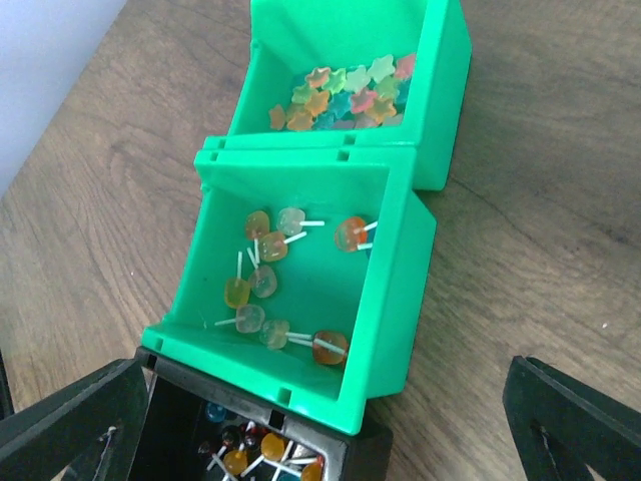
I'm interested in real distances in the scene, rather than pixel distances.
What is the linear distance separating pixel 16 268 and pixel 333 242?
19.06 inches

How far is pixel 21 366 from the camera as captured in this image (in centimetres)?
44.1

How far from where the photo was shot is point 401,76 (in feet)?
0.89

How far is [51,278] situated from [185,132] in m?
0.25

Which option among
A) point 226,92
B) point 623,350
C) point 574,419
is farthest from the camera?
point 226,92

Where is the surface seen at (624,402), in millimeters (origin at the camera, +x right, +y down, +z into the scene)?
(134, 71, 169)

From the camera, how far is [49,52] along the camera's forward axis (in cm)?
59.6

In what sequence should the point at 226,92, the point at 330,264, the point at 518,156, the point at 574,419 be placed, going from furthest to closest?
the point at 226,92, the point at 330,264, the point at 518,156, the point at 574,419

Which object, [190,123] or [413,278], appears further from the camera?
[190,123]

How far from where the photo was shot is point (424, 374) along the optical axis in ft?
0.71

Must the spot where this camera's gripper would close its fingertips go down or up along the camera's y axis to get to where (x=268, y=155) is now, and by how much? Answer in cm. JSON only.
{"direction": "up", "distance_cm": 8.0}

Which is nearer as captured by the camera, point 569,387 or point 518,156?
point 569,387

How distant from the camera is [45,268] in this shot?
47.5 cm

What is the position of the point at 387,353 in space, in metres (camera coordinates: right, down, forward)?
(0.034, 0.055, 0.191)

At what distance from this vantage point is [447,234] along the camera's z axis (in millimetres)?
231

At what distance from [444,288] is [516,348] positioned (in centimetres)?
4.8

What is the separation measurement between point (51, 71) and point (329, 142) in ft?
2.08

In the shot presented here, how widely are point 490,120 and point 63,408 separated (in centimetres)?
24.8

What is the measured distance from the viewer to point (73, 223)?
1.535ft

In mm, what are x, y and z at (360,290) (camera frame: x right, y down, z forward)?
(26, 31, 245)

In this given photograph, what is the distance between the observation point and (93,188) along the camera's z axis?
0.47 m

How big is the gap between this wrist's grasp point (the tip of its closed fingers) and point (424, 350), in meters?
0.14

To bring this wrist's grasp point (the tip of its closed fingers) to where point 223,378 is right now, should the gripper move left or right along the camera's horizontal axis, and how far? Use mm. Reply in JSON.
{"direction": "left", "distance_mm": 47}

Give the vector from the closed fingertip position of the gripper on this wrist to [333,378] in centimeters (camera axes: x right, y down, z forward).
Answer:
(0.6, 3.8, 11.1)

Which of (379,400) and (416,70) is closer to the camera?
(416,70)

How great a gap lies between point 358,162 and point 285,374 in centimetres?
10.4

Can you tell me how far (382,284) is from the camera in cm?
15.8
